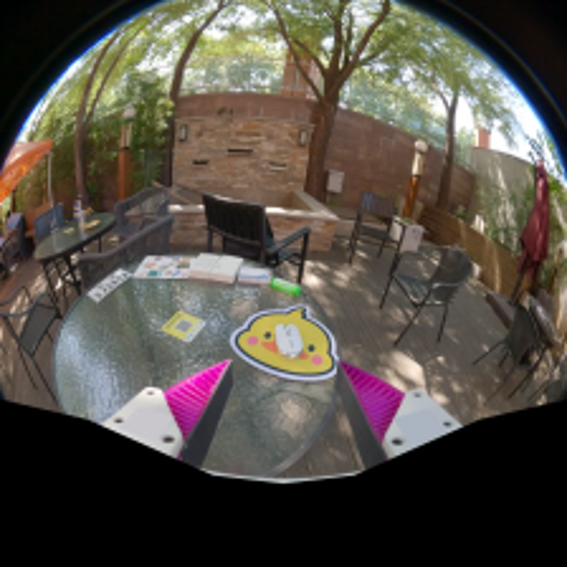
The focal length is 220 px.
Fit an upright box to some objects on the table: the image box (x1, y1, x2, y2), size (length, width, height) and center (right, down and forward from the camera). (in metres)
1. yellow duck placemat: [230, 306, 339, 382]; [0.225, 0.225, 0.026]; [0.010, 0.128, 0.485] m

